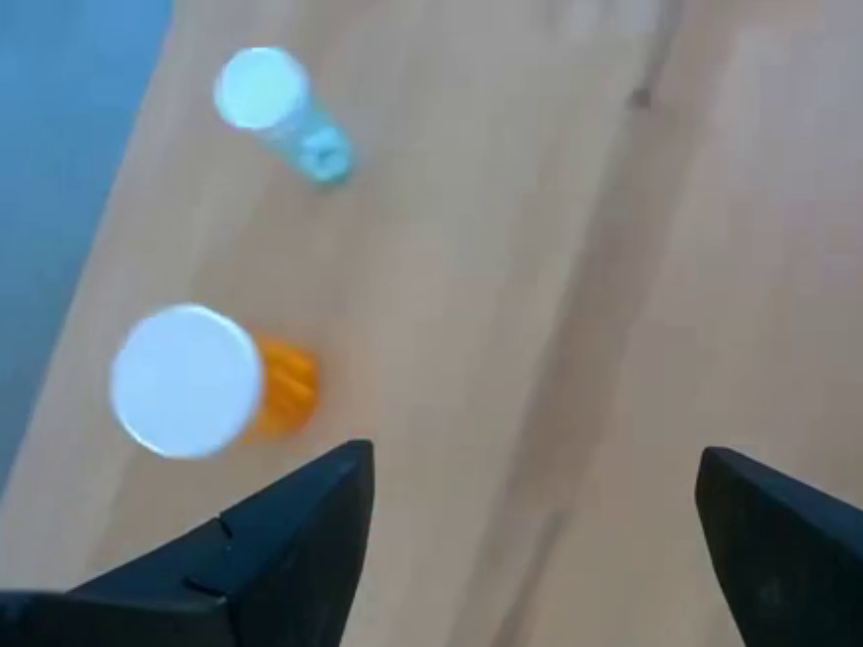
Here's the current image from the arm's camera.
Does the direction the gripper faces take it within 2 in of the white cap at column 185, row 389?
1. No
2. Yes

1.

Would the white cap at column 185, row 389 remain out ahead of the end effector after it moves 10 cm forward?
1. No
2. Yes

1.

